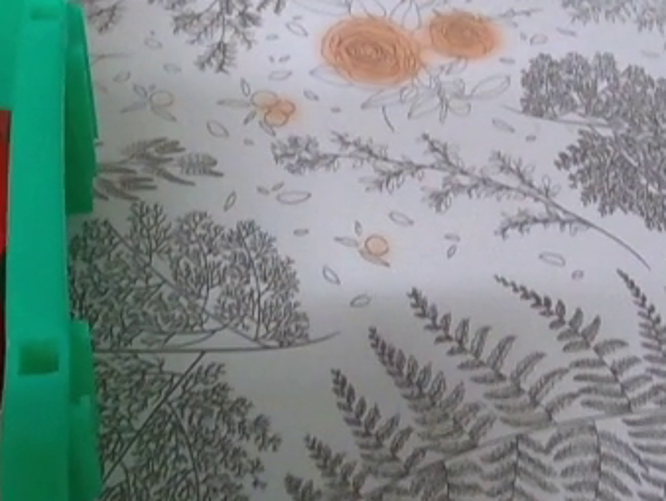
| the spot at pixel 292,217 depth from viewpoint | 0.250 m. |
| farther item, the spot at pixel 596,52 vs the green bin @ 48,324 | The spot at pixel 596,52. |
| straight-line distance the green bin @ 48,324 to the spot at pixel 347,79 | 0.184 m. |
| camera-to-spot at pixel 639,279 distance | 0.256 m. |
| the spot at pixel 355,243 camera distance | 0.248 m. |
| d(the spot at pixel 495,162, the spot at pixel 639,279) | 0.063 m. |
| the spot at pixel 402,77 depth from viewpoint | 0.295 m. |
